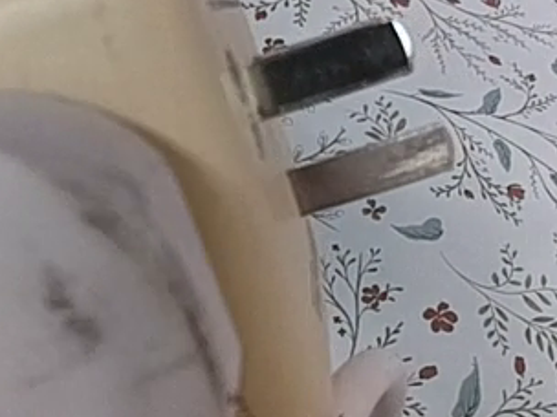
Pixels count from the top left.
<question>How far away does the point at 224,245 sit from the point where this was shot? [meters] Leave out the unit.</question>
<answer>0.049</answer>
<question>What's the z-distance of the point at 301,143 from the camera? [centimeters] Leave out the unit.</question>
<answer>35.2</answer>
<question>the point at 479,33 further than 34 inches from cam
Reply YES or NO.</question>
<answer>NO.</answer>
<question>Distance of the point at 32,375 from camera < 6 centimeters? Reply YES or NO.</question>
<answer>YES.</answer>
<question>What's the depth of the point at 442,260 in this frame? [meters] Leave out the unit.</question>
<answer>0.319</answer>
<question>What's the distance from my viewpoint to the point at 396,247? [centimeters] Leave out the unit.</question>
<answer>32.2</answer>
